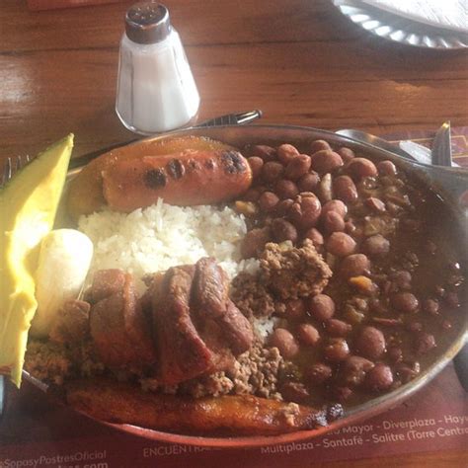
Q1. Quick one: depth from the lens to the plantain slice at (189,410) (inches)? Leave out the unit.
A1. 21.8

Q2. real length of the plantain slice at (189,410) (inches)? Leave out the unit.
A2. 6.0

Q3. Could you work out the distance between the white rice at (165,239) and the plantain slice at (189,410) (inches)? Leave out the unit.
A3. 5.4

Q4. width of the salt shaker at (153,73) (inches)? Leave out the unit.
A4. 2.2

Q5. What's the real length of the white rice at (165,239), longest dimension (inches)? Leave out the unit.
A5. 4.4

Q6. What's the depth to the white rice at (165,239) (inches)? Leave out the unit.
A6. 25.4

